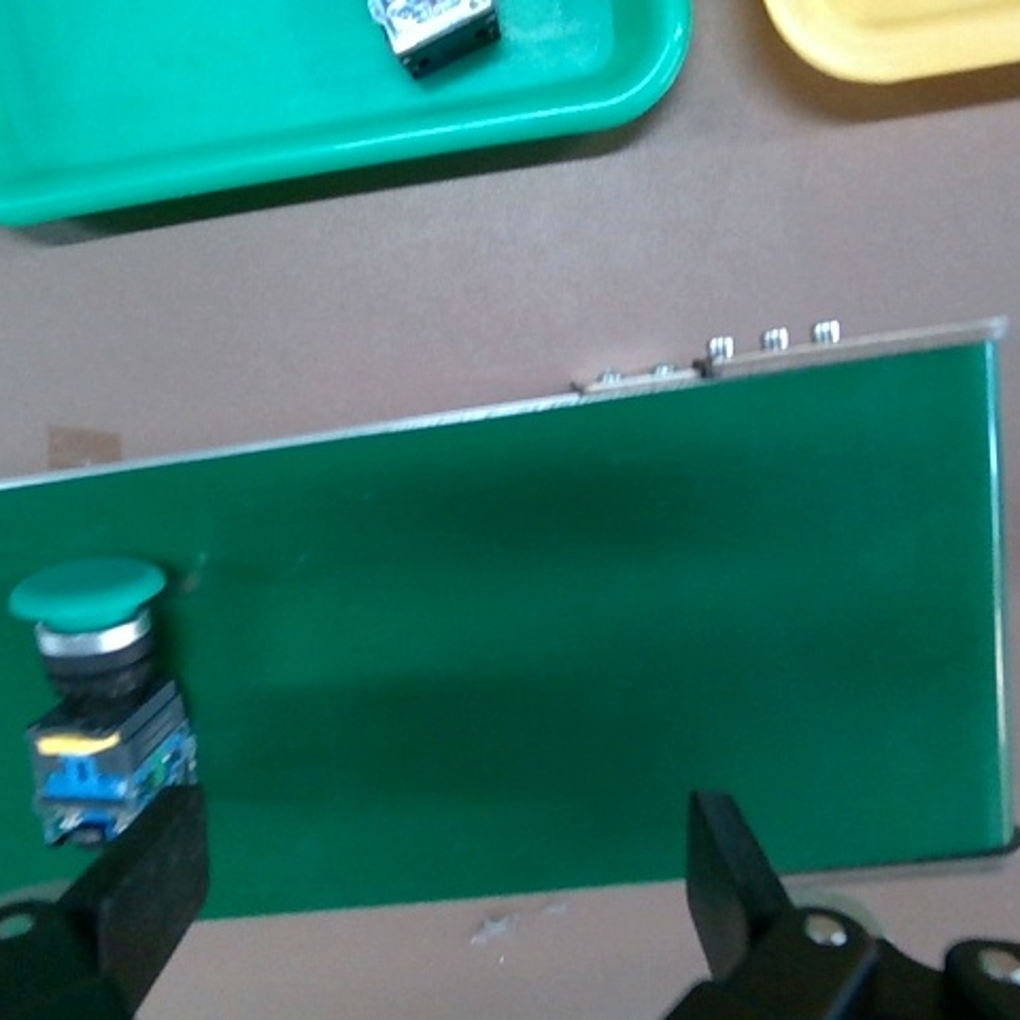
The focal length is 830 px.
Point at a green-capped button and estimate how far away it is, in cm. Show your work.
Location: (81, 596)
Endpoints: (9, 603), (163, 588)
Size in the image = √((163 - 9)² + (603 - 588)²) = 155 px
Real size ≈ 4.4 cm
Distance from the camera = focal length · real size / size in the image = 830 · 4.4 / 155 = 23.6 cm
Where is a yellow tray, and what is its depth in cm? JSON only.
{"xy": [859, 41], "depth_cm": 23.7}
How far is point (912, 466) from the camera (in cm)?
22.3
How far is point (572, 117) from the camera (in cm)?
25.1
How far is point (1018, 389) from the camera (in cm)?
28.0
